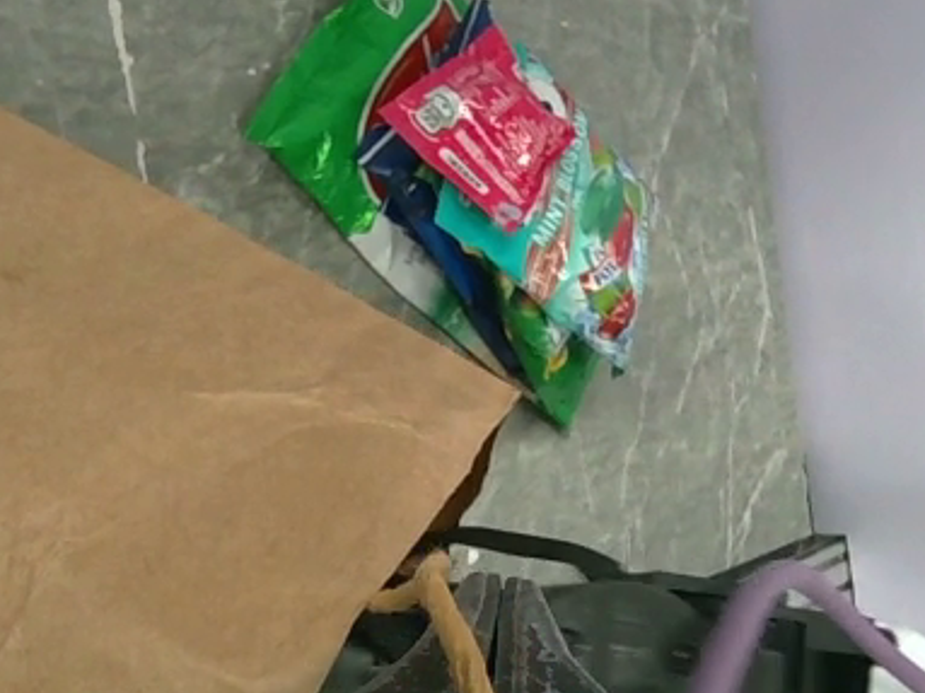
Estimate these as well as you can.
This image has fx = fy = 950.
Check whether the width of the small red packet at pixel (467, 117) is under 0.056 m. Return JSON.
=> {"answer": false}
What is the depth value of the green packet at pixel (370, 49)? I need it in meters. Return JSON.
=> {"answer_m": 0.517}
